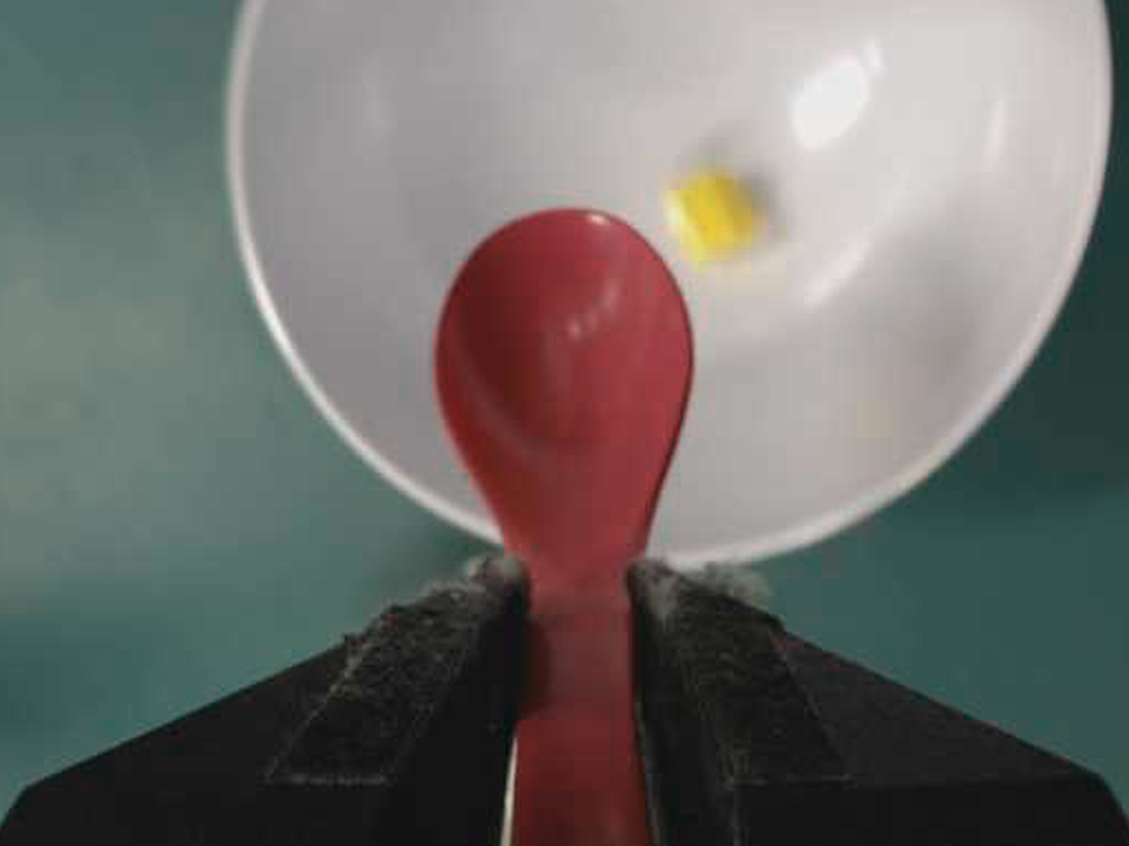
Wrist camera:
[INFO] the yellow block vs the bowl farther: The yellow block
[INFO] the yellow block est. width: 1.7 centimeters
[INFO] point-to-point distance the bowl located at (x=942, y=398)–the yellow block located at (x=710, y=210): 7.2 centimeters
